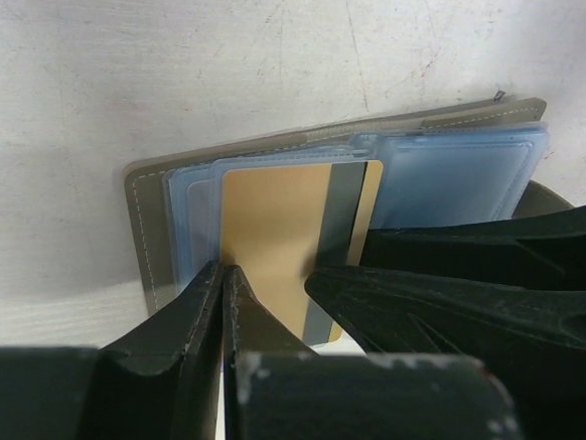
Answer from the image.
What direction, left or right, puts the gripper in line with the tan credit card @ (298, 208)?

To line up with the tan credit card @ (298, 208), the gripper must shift right.

